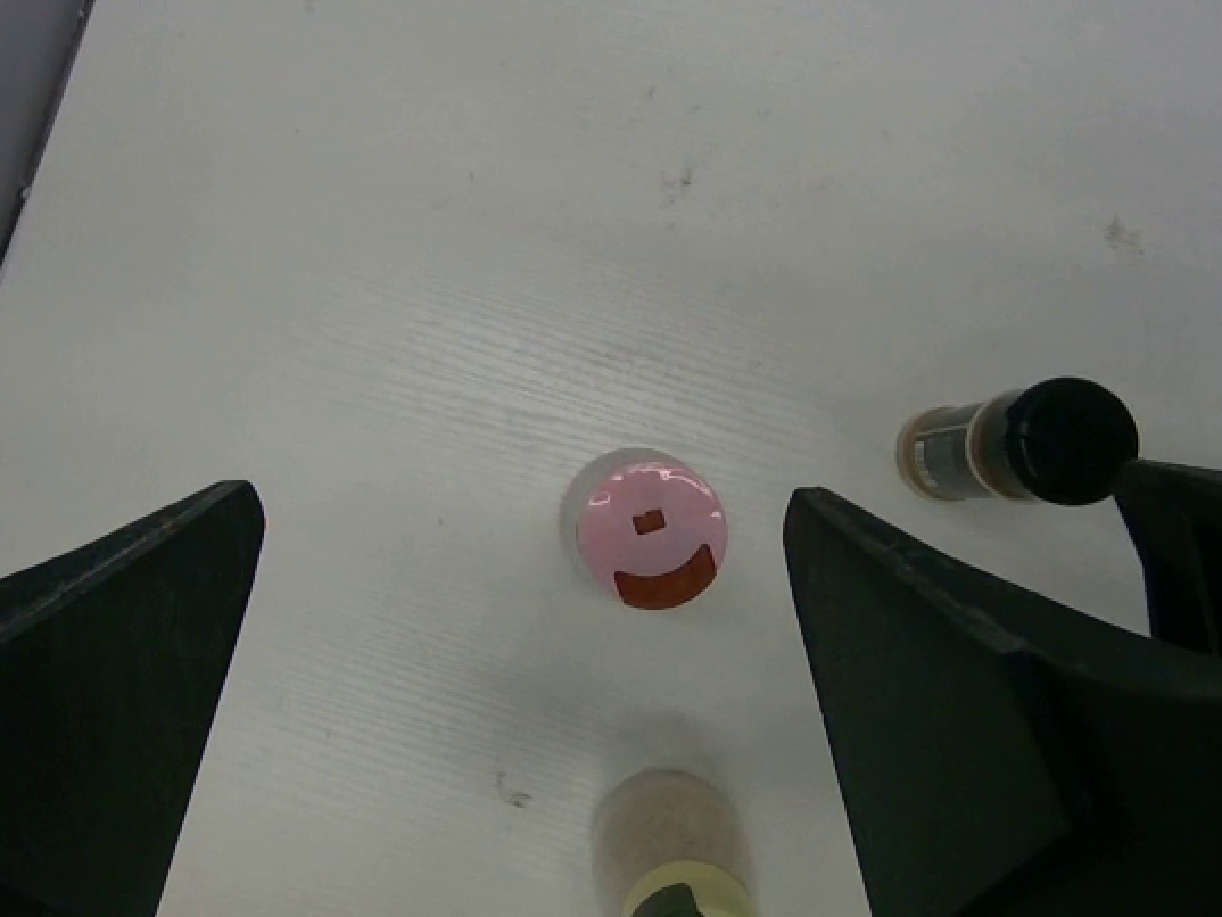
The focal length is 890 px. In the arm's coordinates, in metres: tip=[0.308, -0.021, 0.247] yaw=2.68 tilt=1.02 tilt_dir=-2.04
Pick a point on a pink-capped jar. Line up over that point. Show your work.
Pink-capped jar: at (647, 526)
Spot straight below the gripper: (541, 519)
Offset right in the image ~ 0.034 m
Offset up in the image ~ -0.003 m
Image right, in the arm's axes = (cos(yaw), sin(yaw)) = (cos(2.68), sin(2.68)) = (-0.895, 0.445)
Image up, in the arm's axes = (-sin(yaw), cos(yaw)) = (-0.445, -0.895)
Move = offset right * image right + offset up * image up = 0.034 * (-0.895, 0.445) + (-0.003) * (-0.445, -0.895) = (-0.029, 0.018) m
New position = tip + move = (0.308, -0.021) + (-0.029, 0.018) = (0.279, -0.003) m
Length of the move = sqrt((-0.029)**2 + 0.018**2) = 0.034 m
Lined up to begin with (within 0.02 m)? 0.034 >= 0.02, so no
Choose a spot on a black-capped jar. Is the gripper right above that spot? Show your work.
Black-capped jar: at (1020, 447)
Spot straight below the gripper: (541, 519)
Offset right in the image ~ 0.151 m
Offset up in the image ~ 0.022 m
Image right, in the arm's axes = (cos(yaw), sin(yaw)) = (cos(2.68), sin(2.68)) = (-0.895, 0.445)
Image up, in the arm's axes = (-sin(yaw), cos(yaw)) = (-0.445, -0.895)
Move = offset right * image right + offset up * image up = 0.151 * (-0.895, 0.445) + 0.022 * (-0.445, -0.895) = (-0.145, 0.048) m
New position = tip + move = (0.308, -0.021) + (-0.145, 0.048) = (0.163, 0.027) m
Length of the move = sqrt((-0.145)**2 + 0.048**2) = 0.153 m
Lined up (within 0.02 m)? 0.153 >= 0.02, so no
